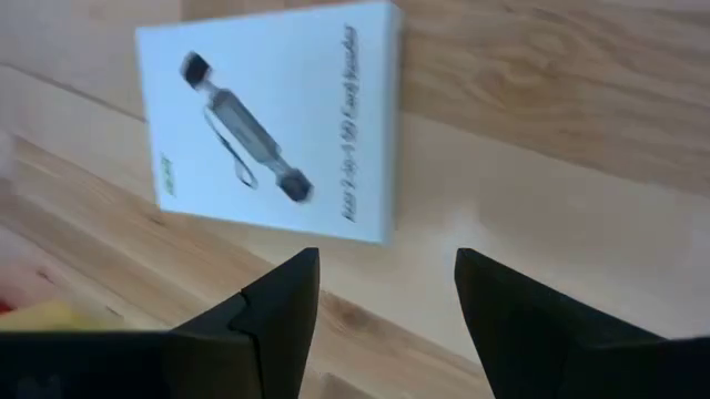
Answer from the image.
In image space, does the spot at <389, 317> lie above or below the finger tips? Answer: below
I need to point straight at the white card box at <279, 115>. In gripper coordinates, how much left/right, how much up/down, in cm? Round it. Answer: 4 centimetres left, then 4 centimetres up
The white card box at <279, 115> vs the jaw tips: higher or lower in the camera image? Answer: higher
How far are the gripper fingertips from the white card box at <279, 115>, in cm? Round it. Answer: 7 centimetres
